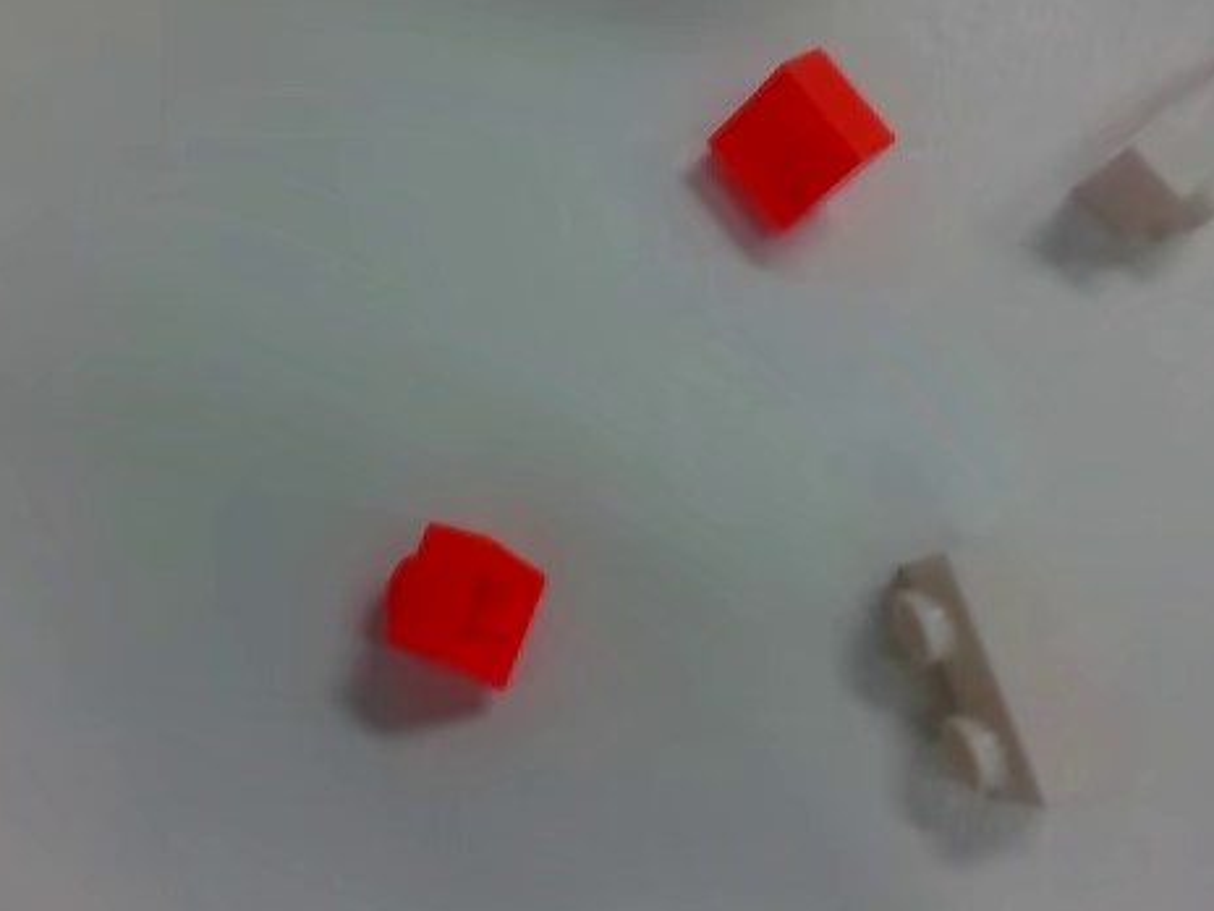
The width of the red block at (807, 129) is 1.8 centimetres.
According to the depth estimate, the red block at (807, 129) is 19.5 centimetres from the camera.
